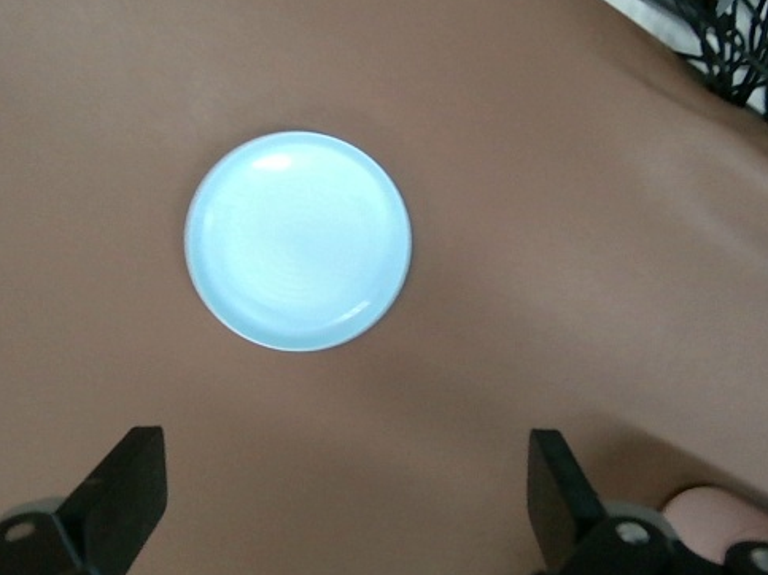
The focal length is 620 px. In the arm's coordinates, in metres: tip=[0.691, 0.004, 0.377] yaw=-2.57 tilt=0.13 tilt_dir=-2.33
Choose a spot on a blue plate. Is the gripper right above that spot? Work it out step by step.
Blue plate: pixel (298, 240)
Spot straight below the gripper: (320, 279)
Gap right in the image ≈ -0.017 m
Gap up in the image ≈ 0.034 m
Image right, in the arm's axes = (cos(yaw), sin(yaw)) = (cos(-2.57), sin(-2.57)) = (-0.841, -0.541)
Image up, in the arm's axes = (-sin(yaw), cos(yaw)) = (0.541, -0.841)
Move = gap right * image right + gap up * image up = -0.017 * (-0.841, -0.541) + 0.034 * (0.541, -0.841) = (0.033, -0.019) m
Target = tip + move = (0.691, 0.004) + (0.033, -0.019) = (0.724, -0.015) m
Length of the move = sqrt(0.033^2 + (-0.019)^2) = 0.038 m
Lined up (within 0.02 m)? 0.038 >= 0.02, so no
